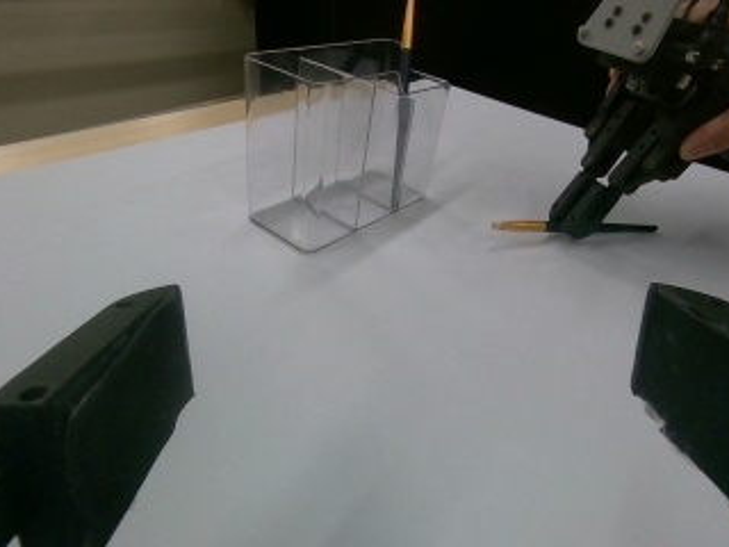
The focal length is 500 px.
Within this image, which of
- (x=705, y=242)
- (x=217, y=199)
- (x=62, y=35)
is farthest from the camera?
(x=62, y=35)

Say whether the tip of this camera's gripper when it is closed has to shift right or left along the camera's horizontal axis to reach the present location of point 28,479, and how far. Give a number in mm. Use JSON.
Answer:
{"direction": "left", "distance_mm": 51}

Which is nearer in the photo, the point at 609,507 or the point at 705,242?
the point at 609,507

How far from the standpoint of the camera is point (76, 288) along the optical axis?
0.816ft

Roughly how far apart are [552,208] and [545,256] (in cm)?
4.2

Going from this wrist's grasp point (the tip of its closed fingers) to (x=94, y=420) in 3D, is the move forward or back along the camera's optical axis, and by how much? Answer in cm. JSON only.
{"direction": "back", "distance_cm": 4.8}

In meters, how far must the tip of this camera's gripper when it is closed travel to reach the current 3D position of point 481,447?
0.11

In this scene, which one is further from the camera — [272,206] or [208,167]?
[208,167]

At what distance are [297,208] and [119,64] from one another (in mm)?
1438

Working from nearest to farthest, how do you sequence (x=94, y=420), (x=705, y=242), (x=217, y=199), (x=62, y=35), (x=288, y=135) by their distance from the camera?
(x=94, y=420) → (x=288, y=135) → (x=217, y=199) → (x=705, y=242) → (x=62, y=35)

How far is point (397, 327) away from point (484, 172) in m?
0.23

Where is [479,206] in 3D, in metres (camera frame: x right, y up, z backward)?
(0.087, 0.051, -0.373)

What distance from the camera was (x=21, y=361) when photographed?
0.21 metres

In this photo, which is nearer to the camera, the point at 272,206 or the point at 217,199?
the point at 272,206

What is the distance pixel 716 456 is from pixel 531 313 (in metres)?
0.21

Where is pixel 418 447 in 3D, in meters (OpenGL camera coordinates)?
(0.021, -0.069, -0.197)

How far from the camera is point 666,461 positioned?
20.5 cm

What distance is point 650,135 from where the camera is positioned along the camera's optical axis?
305mm

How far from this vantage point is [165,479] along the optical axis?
17.4cm

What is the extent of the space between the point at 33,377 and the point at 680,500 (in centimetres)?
22.2

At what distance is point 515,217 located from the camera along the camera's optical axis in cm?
36.6

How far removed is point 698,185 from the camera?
1.502 feet

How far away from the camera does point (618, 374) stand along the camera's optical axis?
9.60 inches

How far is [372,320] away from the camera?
256 mm

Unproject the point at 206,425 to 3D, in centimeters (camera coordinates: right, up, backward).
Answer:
(-6.2, -6.0, -19.4)

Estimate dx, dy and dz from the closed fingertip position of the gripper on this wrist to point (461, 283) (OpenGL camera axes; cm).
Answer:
(4.8, 0.2, -17.8)

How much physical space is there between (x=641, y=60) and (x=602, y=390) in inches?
6.88
